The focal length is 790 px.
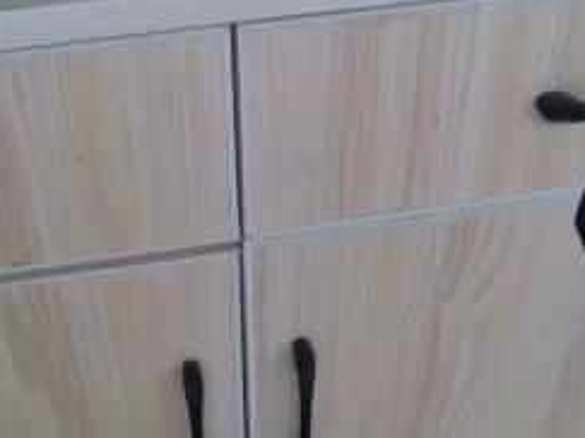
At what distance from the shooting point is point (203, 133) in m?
0.393

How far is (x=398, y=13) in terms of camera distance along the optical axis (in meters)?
0.371

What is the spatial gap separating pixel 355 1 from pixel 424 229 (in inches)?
6.32

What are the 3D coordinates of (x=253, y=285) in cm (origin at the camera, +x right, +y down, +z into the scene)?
(-2.4, 4.0, 47.1)

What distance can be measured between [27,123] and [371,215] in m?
0.197

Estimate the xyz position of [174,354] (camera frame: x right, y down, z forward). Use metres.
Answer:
(-0.076, 0.087, 0.498)

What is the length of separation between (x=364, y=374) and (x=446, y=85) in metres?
0.236

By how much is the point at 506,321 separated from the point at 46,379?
0.313m

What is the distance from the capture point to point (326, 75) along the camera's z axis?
0.385m

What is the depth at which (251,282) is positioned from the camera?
0.469 meters

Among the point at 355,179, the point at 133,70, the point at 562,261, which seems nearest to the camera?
the point at 133,70

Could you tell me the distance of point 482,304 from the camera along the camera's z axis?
21.19 inches

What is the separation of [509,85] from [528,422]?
13.80 inches

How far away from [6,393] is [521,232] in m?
0.339

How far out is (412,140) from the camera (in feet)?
1.394

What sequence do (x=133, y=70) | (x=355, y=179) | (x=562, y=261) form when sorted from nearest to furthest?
(x=133, y=70) < (x=355, y=179) < (x=562, y=261)

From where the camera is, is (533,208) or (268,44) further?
(533,208)

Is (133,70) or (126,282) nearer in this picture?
(133,70)

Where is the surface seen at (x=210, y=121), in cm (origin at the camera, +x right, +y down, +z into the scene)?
(-4.1, -4.8, 38.8)

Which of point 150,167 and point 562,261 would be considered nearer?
point 150,167

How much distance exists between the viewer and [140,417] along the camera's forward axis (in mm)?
533

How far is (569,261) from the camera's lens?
52.6cm

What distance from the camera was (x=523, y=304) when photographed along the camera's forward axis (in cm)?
55.0
